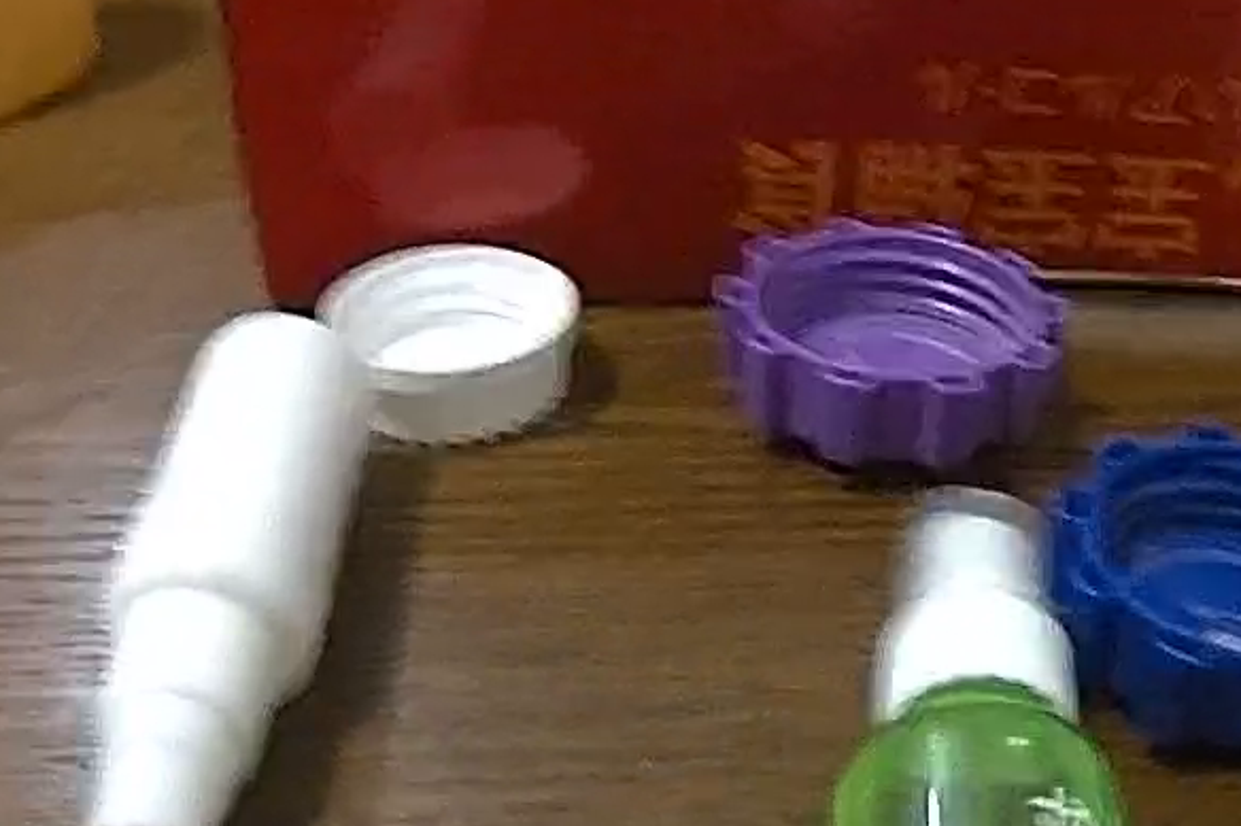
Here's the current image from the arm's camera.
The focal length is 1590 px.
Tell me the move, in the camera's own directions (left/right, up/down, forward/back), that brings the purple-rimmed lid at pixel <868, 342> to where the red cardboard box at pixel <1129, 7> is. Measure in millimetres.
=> 44 millimetres right; 58 millimetres up; 7 millimetres back.
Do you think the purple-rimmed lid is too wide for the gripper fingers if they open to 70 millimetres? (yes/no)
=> No.
